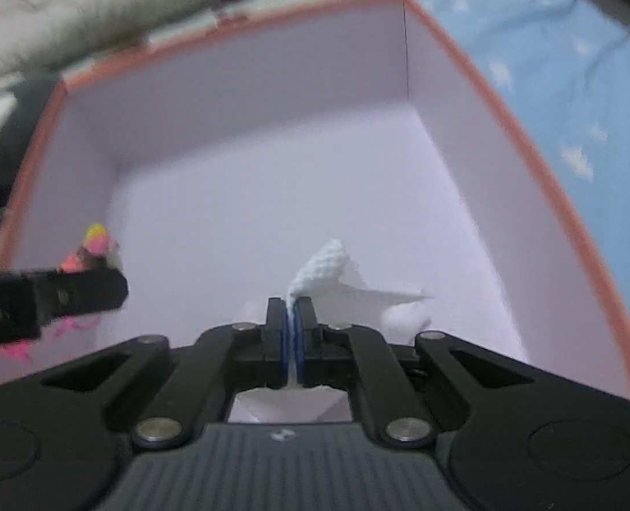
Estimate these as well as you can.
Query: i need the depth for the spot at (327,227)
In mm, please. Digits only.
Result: 323
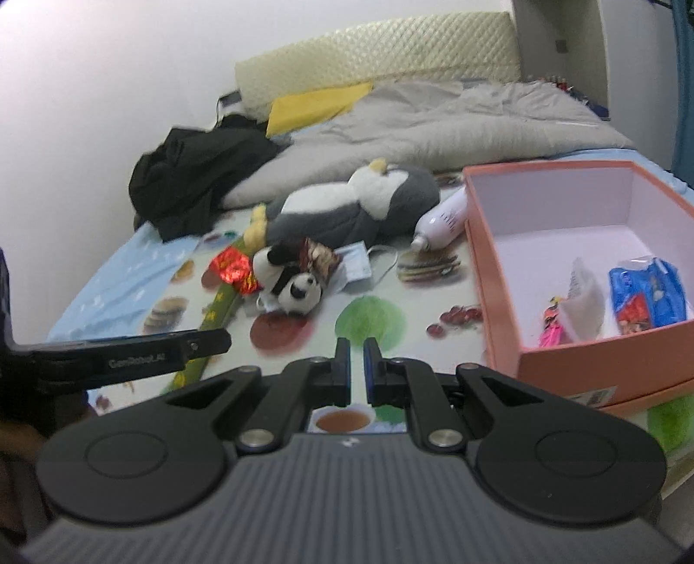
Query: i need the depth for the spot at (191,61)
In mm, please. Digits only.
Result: 1740
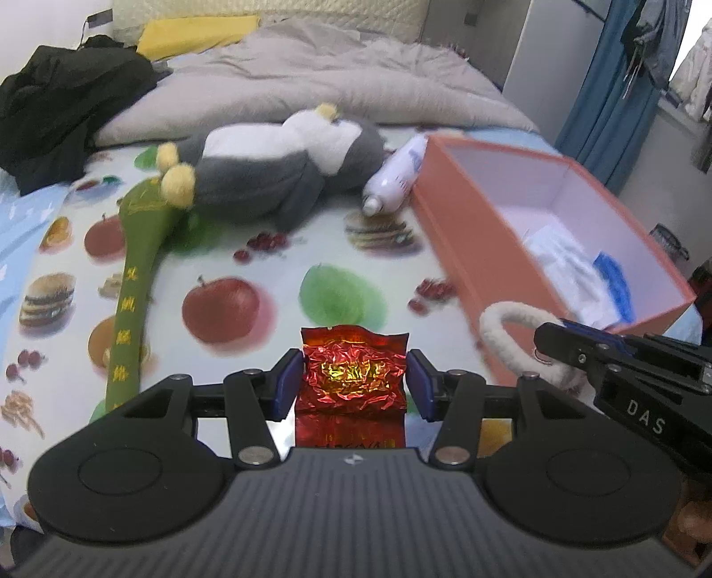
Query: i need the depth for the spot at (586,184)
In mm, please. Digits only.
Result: 459
